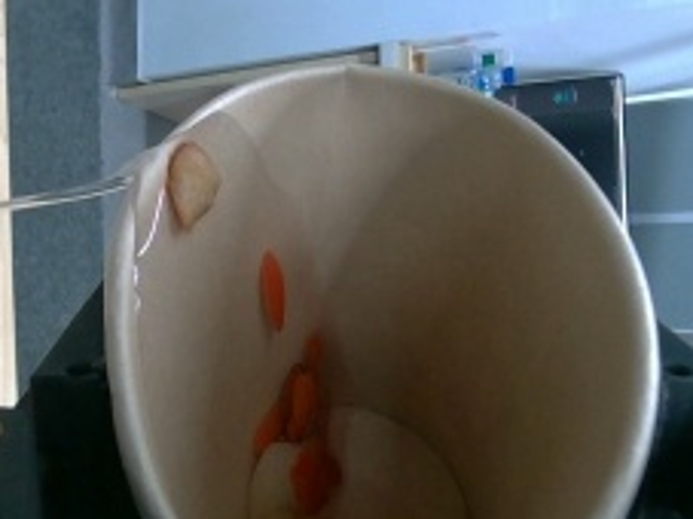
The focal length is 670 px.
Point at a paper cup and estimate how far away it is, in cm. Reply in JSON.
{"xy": [499, 251], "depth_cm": 9.9}
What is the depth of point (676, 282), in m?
1.849
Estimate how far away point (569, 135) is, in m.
1.642
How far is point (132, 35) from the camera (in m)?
1.612
